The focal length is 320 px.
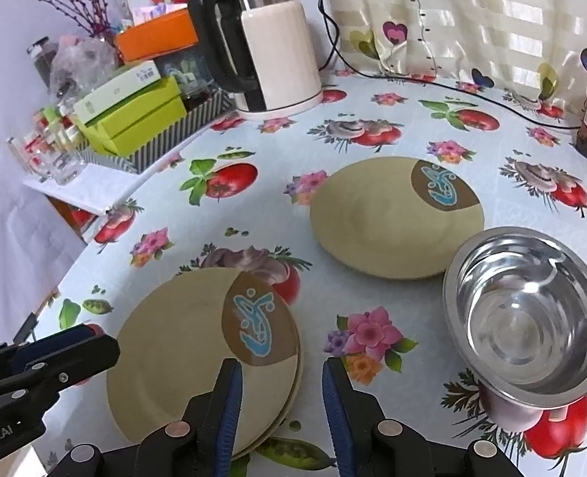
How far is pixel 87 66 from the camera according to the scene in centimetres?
59.6

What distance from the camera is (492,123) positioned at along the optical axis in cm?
37.1

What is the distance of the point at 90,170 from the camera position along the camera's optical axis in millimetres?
548

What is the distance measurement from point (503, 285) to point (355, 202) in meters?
0.146

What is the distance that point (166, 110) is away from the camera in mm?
488

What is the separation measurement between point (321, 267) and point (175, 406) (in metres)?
0.152

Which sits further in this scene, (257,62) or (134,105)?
(134,105)

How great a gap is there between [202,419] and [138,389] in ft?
0.521

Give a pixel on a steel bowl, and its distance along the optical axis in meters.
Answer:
[530,316], 0.182 meters

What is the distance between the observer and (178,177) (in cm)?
40.7

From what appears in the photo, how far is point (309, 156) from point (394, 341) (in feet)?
0.797

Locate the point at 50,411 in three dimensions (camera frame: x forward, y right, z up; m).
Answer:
(0.203, -0.230, -0.154)

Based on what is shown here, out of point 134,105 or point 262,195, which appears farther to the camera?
point 134,105

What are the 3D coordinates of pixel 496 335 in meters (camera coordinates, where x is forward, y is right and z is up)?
(0.181, 0.141, -0.061)

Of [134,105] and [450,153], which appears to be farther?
[134,105]

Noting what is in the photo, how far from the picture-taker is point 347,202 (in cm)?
28.3

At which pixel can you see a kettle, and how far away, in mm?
[273,40], 386 mm

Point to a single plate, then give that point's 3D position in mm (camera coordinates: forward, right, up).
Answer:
[373,227], at (265, 68, 11)

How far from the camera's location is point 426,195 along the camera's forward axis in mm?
274

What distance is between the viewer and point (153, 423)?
176 millimetres

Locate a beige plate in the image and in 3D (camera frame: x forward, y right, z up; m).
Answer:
[425, 180], at (0.283, 0.125, 0.058)
